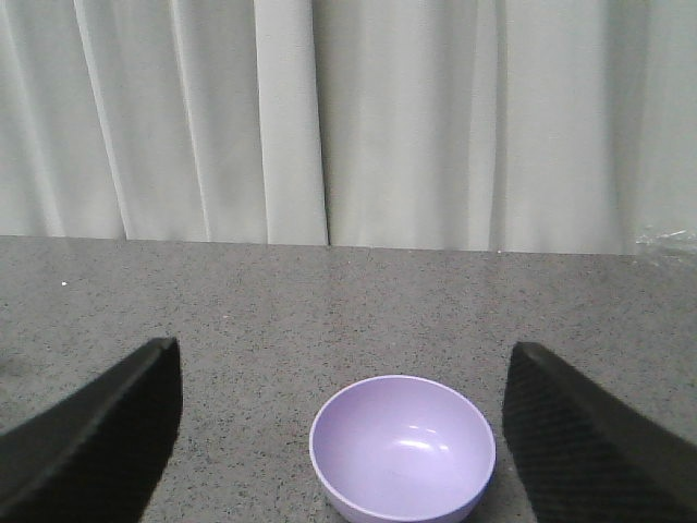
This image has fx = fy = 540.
### Where is the round plastic bowl left-right relative to the gripper fingers, and how far, in m? No need to be exact. Positive means left.
-0.05

### Find how much the round plastic bowl is above or below the end effector axis, per the wrist camera. Answer in m. No need to be exact. Count up as positive.
-0.24

### how far till the fingertips are even with the round plastic bowl
Answer in m. No need to be exact.
0.25

